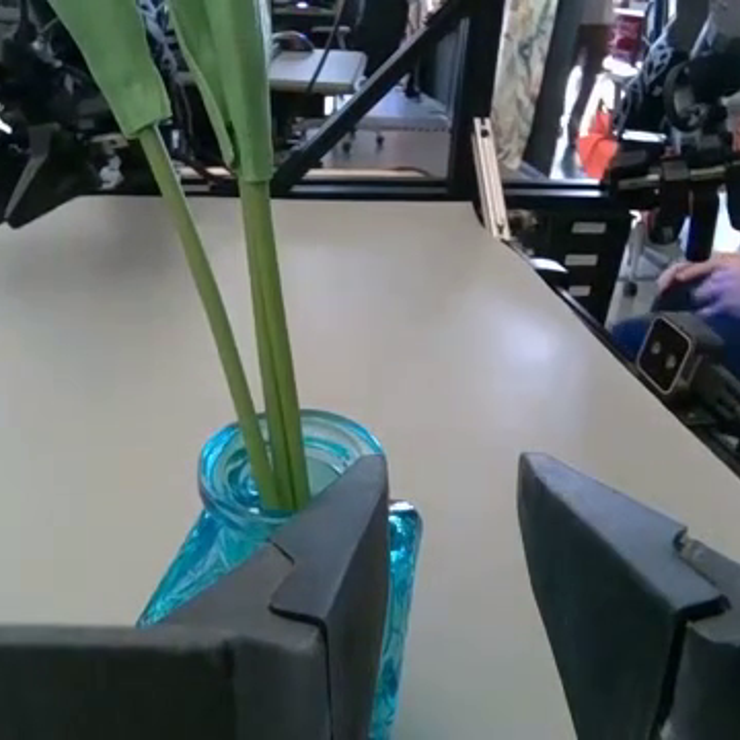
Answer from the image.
What left/right and up/down correction puts the green stem at pixel (151, 142) dead ahead of the jaws? Reply in plain English.
Answer: Translate 6.6 centimetres left and 5.4 centimetres up.
Do I correct left or right to get aligned with the blue vase? Reply in plain English.
Answer: Left.
fingertips to the blue vase, forward component along the gripper's pointing direction only? Reply in plain English.
Answer: 4.5 centimetres ahead.
Would the green stem at pixel (151, 142) remain out ahead of the end effector after it moves 10 centimetres forward?
Answer: No.
